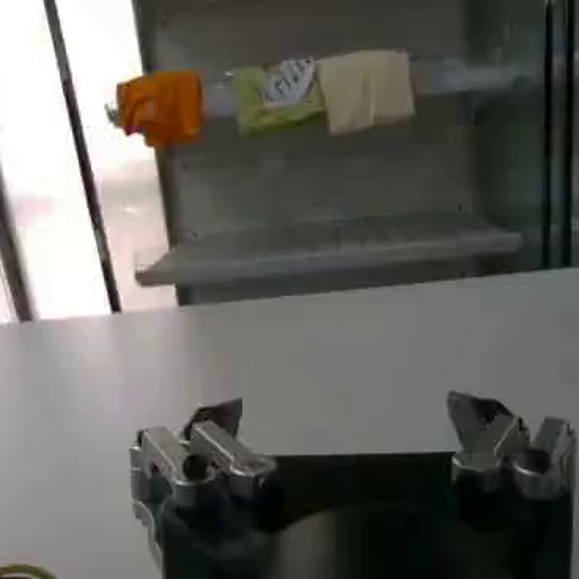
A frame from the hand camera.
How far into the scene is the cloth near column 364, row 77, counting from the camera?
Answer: Approx. 110.3 cm.
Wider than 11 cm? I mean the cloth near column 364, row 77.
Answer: Yes.
